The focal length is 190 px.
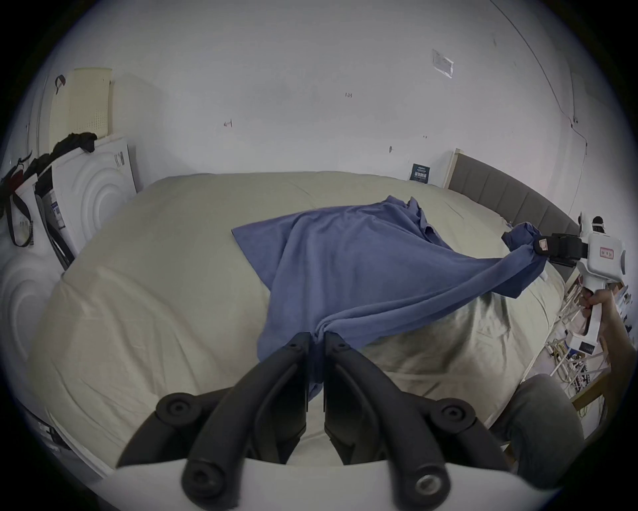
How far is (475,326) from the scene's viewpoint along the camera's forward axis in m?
0.26

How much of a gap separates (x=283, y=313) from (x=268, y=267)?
10.5 cm

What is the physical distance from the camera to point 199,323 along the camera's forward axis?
0.743 feet

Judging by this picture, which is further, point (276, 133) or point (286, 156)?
point (286, 156)

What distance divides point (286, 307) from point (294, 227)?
0.19m

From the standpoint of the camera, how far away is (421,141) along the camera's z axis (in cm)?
103.7

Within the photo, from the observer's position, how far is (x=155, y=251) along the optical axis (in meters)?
0.32

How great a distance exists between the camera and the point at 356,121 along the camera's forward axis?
898mm

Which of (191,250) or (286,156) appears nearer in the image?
(191,250)

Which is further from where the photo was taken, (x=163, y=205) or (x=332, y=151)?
(x=332, y=151)

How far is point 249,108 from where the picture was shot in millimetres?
736

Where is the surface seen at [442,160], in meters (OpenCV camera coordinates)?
(0.962, -0.753, 1.149)

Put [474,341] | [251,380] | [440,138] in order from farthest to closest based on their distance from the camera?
[440,138] → [474,341] → [251,380]

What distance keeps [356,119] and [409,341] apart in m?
1.12

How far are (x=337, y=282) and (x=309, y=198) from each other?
1.300ft

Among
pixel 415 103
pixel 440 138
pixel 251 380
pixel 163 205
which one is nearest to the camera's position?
pixel 251 380

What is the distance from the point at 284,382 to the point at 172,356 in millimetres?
229

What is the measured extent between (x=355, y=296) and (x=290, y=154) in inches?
37.16

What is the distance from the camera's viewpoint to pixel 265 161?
940 mm

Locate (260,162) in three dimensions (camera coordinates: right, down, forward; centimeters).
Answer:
(-32.7, -52.3, 93.4)

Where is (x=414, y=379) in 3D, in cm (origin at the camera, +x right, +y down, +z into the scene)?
(12.6, 16.4, 19.5)

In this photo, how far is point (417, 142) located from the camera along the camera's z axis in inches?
40.80

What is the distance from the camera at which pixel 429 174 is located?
121.2cm
